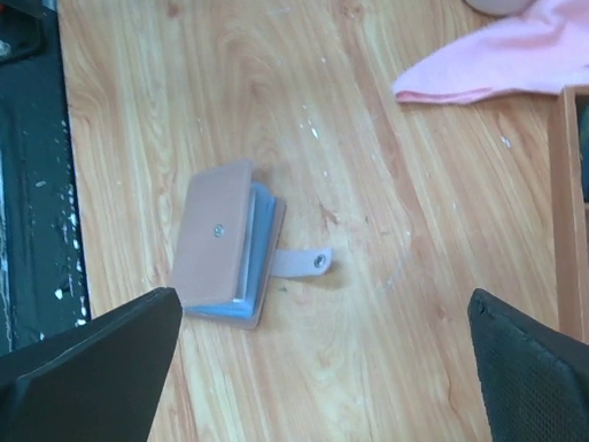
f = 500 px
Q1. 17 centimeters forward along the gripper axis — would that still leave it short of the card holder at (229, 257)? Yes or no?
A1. No

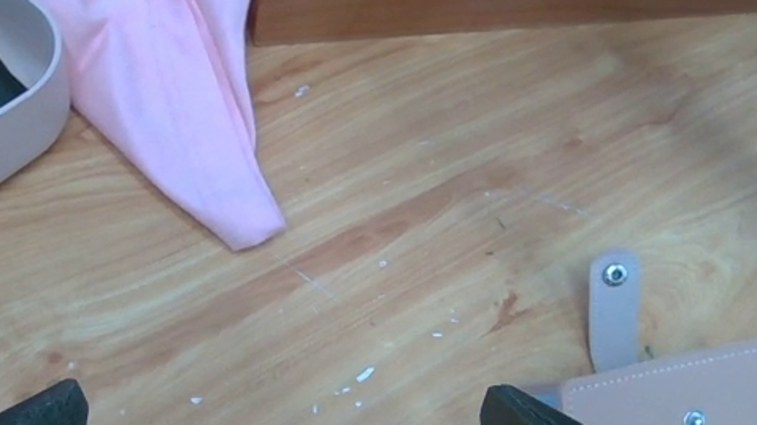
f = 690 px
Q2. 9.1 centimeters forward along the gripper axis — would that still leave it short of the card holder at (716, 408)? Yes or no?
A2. No

